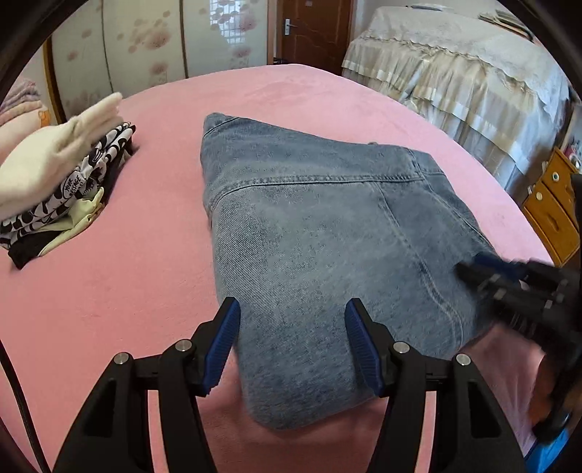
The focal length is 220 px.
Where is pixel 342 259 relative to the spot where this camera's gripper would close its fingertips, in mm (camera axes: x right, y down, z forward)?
(36, -27, 19)

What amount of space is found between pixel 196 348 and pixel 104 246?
21.6 cm

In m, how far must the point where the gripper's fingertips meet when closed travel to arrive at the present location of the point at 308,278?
0.020

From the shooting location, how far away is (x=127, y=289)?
160mm

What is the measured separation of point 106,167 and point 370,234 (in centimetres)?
39.1

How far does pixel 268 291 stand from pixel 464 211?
0.795ft

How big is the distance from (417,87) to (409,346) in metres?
1.269

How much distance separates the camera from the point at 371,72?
3.478ft

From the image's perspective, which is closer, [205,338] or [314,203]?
[205,338]

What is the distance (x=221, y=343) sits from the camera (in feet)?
0.270

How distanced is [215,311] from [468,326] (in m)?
0.197

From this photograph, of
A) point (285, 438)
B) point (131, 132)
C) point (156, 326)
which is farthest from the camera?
point (131, 132)

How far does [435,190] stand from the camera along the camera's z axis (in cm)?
22.5

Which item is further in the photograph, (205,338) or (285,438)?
(285,438)

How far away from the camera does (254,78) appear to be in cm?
72.0

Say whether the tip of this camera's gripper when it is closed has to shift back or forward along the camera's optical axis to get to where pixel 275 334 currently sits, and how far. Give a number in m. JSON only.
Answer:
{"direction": "back", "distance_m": 0.022}

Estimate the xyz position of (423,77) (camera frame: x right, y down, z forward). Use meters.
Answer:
(0.676, -0.863, 0.729)

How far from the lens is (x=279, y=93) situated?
0.514m

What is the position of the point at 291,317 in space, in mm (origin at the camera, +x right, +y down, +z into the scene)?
(0, 37, 115)

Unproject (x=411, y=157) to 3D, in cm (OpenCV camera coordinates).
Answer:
(16.0, -11.9, 24.8)

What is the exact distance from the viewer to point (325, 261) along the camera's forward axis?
14.6 cm

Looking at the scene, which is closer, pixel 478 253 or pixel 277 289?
pixel 277 289

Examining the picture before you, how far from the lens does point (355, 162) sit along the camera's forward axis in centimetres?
23.7

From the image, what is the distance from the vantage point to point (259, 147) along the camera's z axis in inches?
8.80

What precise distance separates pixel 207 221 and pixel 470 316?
255mm

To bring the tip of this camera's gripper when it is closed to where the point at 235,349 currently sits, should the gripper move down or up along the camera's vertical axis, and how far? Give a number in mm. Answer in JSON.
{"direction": "down", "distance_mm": 23}

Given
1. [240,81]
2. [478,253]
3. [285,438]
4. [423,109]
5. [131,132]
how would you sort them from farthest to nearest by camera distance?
[423,109], [240,81], [131,132], [478,253], [285,438]
